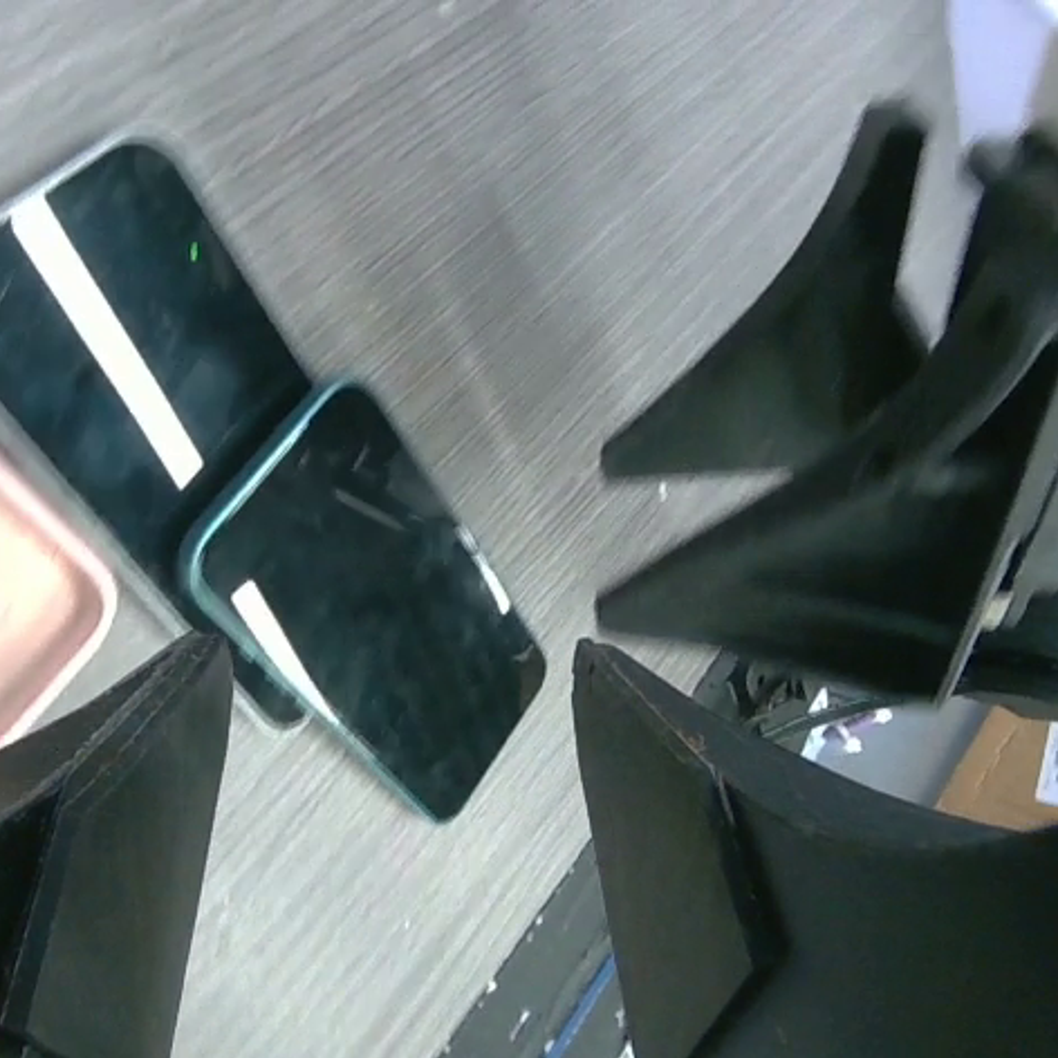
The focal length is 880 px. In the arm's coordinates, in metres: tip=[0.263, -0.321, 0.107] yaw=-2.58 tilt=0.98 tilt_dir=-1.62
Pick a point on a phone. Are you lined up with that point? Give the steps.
Phone: at (335, 565)
Going straight down, the gripper lands at: (176, 584)
Error right in the image ≈ 0.049 m
Error up in the image ≈ 0.000 m
Image right, in the arm's axes = (cos(yaw), sin(yaw)) = (cos(-2.58), sin(-2.58)) = (-0.846, -0.533)
Image up, in the arm's axes = (-sin(yaw), cos(yaw)) = (0.533, -0.846)
Move = error right · image right + error up · image up = 0.049 · (-0.846, -0.533) + 0.000 · (0.533, -0.846) = (-0.041, -0.026) m
Target = tip + move = (0.263, -0.321) + (-0.041, -0.026) = (0.222, -0.347) m
Length of the move = √((-0.041)² + (-0.026)²) = 0.049 m
Lined up (within 0.02 m)? 0.049 ≥ 0.02, so no
